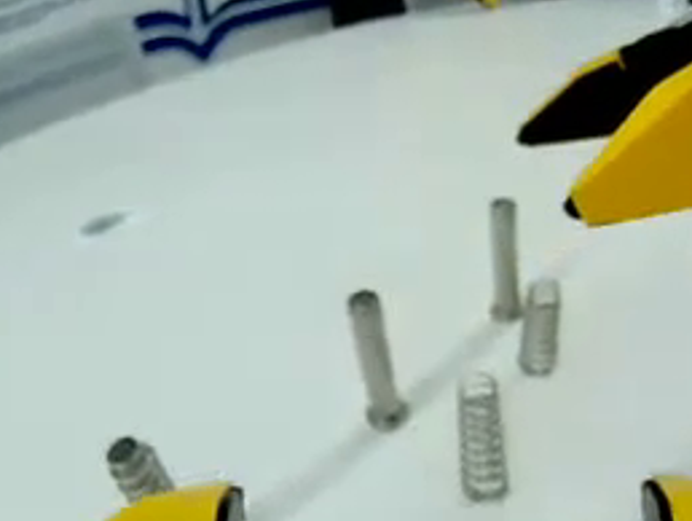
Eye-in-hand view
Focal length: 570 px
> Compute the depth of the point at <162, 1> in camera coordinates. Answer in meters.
~2.010 meters
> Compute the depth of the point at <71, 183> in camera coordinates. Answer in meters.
~0.571 meters
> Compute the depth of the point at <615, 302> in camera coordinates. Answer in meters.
~0.252 meters
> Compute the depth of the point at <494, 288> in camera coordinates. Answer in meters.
~0.257 meters
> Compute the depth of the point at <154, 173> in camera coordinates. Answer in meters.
~0.544 meters
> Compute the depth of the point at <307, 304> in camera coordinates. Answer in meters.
~0.302 meters
